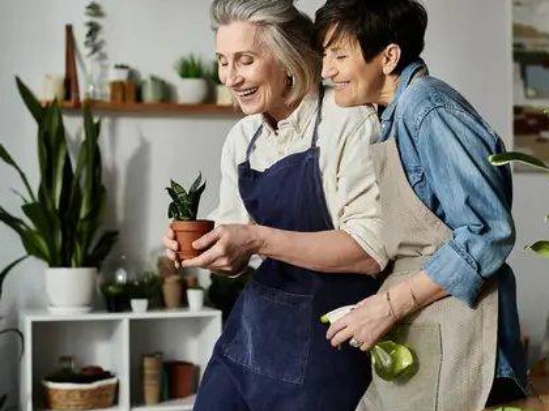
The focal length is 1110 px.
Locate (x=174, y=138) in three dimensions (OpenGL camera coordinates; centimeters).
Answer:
(-47, 31, -525)

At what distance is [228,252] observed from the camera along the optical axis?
2217 millimetres

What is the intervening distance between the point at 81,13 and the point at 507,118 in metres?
2.21

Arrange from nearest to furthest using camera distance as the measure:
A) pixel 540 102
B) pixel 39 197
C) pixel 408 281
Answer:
pixel 408 281 → pixel 39 197 → pixel 540 102

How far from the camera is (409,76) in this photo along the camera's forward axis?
2.15 m

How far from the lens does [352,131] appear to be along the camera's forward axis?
2316mm

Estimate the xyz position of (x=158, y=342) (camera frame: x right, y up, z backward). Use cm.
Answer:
(-54, -64, -519)

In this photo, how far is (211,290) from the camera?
503 cm

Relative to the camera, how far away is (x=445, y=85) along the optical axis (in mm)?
2069

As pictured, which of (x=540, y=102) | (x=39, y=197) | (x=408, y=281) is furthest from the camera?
(x=540, y=102)

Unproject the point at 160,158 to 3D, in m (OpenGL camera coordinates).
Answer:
(-0.53, 0.22, -5.23)

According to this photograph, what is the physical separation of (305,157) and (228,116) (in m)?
2.97

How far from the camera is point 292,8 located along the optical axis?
2400mm

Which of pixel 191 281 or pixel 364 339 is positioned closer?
pixel 364 339

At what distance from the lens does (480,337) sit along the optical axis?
1.98 m

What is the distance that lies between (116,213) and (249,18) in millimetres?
2918

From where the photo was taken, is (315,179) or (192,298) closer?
(315,179)

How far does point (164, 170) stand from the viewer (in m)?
5.23

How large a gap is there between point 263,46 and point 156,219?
2.92 m

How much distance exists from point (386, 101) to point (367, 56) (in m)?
0.11

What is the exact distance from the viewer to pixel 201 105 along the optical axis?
5.14 meters

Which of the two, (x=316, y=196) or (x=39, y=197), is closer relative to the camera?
(x=316, y=196)

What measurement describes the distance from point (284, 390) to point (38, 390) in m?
2.91
